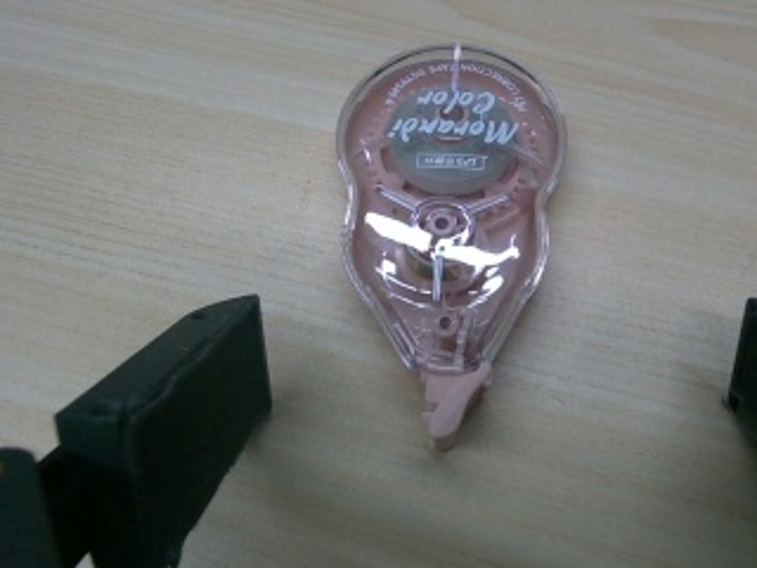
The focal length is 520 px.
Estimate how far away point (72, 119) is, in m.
0.13
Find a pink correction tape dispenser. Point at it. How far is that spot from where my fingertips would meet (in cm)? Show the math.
Where the fingertips would meet: pixel (494, 313), depth ≈ 11.2 cm
Pink correction tape dispenser: pixel (453, 126), depth ≈ 11.5 cm
Ahead = object depth - fingertip depth = 11.5 - 11.2 = 0.3 cm
Right of the fingertips ≈ -0.9 cm
Down from the fingertips ≈ -4.1 cm
Distance = √(ahead² + right² + down²) = √(0.3² + (-0.9)² + (-4.1)²) = 4.2 cm
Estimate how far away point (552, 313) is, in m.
0.11
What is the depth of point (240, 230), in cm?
11.8
